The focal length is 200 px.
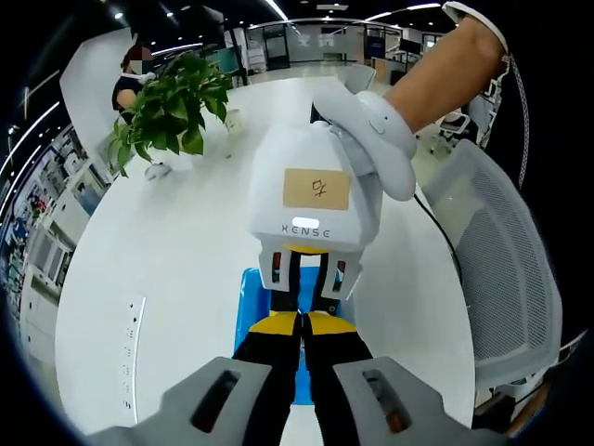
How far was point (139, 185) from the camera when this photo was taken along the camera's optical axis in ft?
1.711

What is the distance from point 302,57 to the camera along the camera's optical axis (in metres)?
4.405

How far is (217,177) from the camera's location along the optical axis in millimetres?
467

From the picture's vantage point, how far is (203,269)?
0.306 metres

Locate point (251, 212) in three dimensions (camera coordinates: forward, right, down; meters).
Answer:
(0.079, -0.021, -0.005)

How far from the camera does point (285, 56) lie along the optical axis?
429.0cm

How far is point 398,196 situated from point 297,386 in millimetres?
246

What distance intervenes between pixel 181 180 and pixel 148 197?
13.1 centimetres

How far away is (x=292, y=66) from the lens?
4611 mm

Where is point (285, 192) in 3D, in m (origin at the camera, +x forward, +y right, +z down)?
(0.075, -0.006, -0.012)

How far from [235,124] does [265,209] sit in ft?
2.143

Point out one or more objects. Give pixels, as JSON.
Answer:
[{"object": "mesh chair", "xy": [502, 259]}]

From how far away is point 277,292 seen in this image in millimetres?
161

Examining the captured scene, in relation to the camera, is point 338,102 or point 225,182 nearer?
point 338,102

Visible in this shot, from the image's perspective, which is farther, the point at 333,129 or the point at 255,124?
the point at 255,124

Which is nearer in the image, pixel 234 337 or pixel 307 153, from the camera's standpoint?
pixel 307 153

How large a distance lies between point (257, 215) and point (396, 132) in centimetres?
6.5

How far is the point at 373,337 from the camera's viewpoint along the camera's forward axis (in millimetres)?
220
